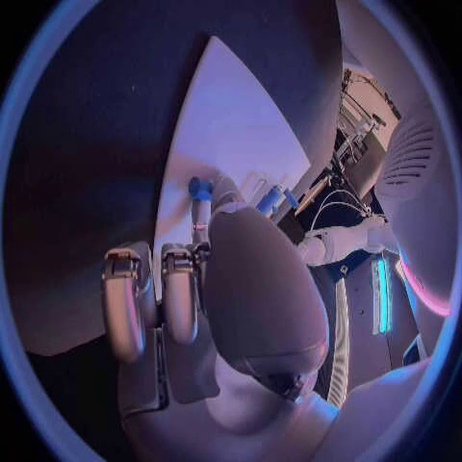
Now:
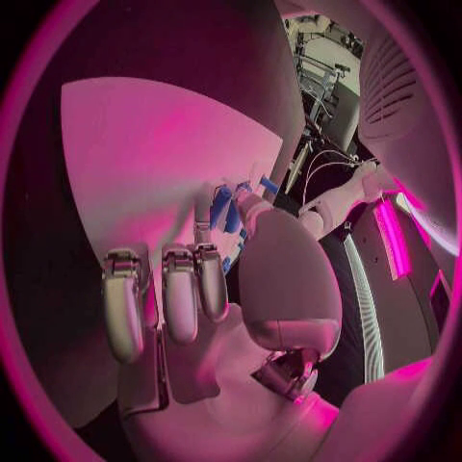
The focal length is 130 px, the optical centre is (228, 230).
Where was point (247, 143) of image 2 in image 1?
[287, 156]
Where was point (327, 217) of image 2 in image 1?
[330, 249]
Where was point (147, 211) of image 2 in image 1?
[212, 169]
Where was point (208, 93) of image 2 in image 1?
[280, 107]
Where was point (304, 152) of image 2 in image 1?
[322, 184]
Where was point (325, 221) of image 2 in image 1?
[327, 252]
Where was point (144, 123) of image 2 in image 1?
[241, 105]
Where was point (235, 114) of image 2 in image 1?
[288, 129]
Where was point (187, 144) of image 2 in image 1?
[255, 136]
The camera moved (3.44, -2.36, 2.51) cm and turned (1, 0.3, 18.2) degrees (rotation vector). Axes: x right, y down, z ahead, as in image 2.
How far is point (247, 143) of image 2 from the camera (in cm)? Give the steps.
In image 1: (287, 156)
Lens distortion: too large to triangulate
Estimated depth ~ 16.6 cm
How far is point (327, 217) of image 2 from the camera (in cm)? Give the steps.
In image 1: (330, 249)
Lens distortion: too large to triangulate
Estimated depth ~ 35.0 cm
